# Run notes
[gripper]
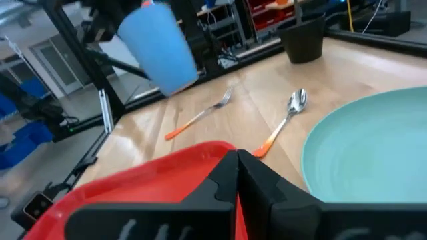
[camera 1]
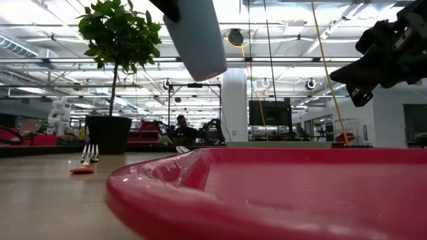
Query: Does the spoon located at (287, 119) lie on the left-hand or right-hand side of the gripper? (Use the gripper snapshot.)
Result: right
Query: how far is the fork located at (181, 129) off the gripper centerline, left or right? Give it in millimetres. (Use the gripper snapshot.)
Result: 84 millimetres to the left
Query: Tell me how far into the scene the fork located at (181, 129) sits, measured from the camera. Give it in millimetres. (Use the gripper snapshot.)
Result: ~482 millimetres
